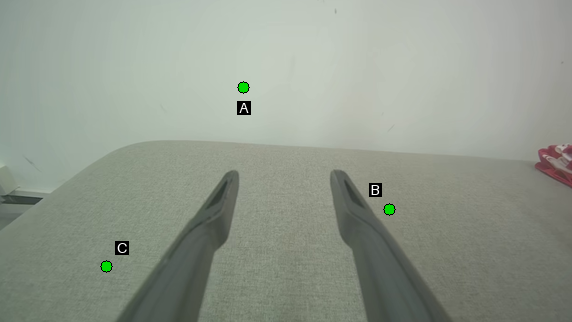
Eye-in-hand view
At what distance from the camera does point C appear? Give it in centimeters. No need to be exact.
20
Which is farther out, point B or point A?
point A
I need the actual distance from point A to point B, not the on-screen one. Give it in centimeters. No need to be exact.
44
